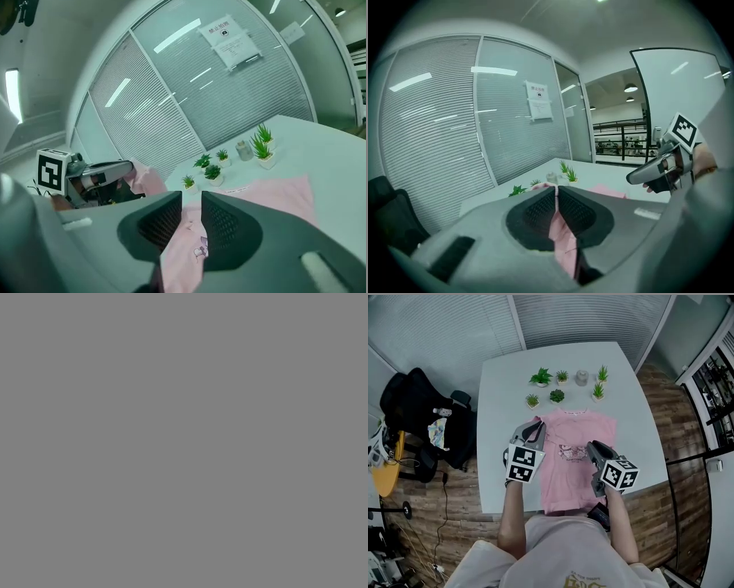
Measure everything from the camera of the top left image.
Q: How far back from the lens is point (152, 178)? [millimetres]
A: 241 mm
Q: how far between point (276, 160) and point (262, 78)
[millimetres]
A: 726 mm
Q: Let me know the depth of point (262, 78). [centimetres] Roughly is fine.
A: 61 cm
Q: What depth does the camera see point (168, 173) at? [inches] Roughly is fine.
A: 48 in
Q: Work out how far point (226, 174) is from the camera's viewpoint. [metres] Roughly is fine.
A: 0.45 m
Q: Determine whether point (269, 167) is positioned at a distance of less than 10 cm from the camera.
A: no
